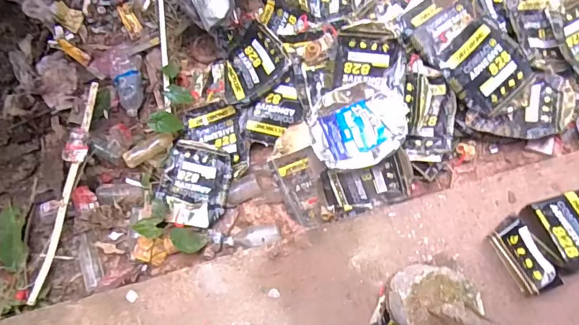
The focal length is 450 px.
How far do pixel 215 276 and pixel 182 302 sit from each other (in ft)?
0.367

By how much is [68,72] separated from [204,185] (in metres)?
0.617

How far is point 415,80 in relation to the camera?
1.245 meters

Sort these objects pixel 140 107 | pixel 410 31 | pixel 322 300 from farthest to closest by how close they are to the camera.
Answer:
1. pixel 140 107
2. pixel 410 31
3. pixel 322 300

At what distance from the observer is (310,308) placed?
117.7 cm

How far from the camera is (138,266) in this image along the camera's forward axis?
52.93 inches

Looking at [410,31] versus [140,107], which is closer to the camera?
[410,31]

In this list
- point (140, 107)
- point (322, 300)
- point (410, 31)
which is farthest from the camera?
point (140, 107)

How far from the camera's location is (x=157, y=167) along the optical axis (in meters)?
1.421

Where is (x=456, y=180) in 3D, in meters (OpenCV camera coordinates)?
(0.501, 0.055, 1.340)

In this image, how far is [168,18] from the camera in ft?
5.001

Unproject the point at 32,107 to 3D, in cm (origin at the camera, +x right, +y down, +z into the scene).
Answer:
(-83.4, -17.9, 145.5)

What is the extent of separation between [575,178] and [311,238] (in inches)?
28.83

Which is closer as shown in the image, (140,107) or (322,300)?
(322,300)

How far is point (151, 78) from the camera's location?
4.883 feet

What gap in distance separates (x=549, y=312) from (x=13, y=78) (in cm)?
176.6

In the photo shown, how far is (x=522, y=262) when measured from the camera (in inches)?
42.51

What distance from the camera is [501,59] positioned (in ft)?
4.077

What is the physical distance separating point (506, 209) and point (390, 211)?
0.310 meters

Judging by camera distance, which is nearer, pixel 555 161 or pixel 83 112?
pixel 555 161

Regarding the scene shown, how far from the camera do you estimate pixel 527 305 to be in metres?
1.125

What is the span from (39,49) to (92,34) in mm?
179

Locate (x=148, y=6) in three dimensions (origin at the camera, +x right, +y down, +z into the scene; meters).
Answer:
(-0.481, -0.532, 1.529)
